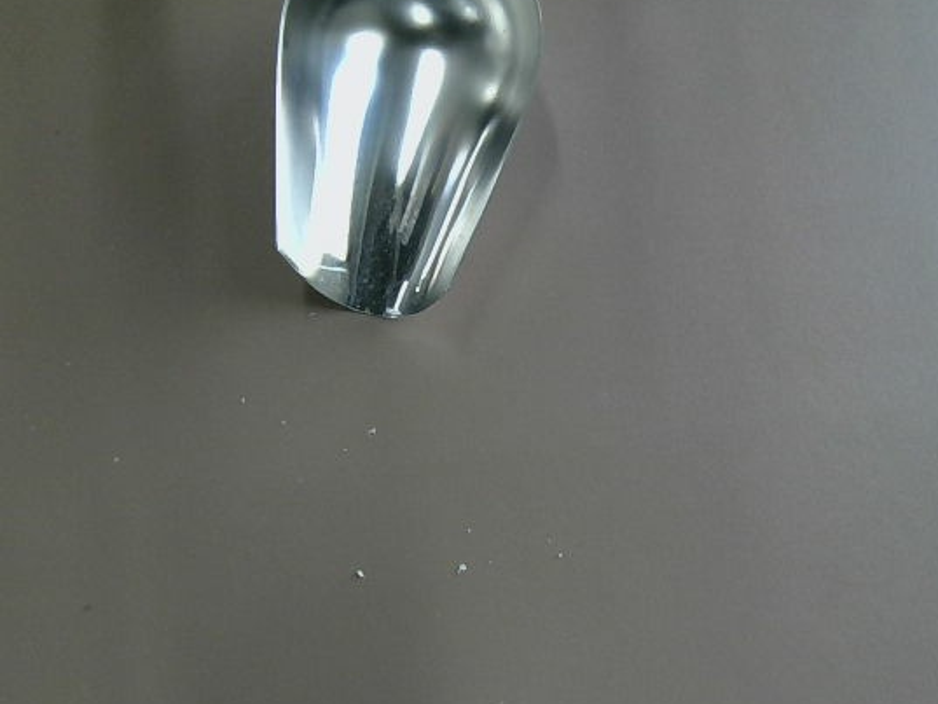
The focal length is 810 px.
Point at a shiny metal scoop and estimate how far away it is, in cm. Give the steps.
Location: (406, 82)
Opposite edges: (276, 145), (509, 145)
Size in pixels = 509 - 276 = 233 px
Actual size ≈ 8.7 cm
Depth = focal length * actual size / size in pixels = 810 * 8.7 / 233 = 30.2 cm
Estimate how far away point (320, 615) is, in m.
0.312
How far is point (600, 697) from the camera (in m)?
0.310
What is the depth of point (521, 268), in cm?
32.9
